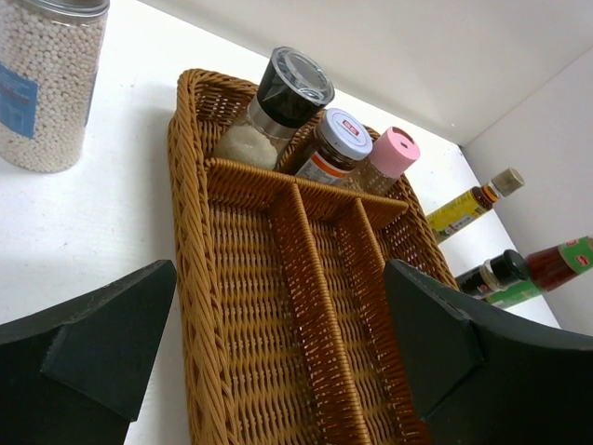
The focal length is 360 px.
Can the camera see the wicker tray right now? -> yep
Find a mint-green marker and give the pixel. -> I can't answer that: there isn't a mint-green marker in the photo.
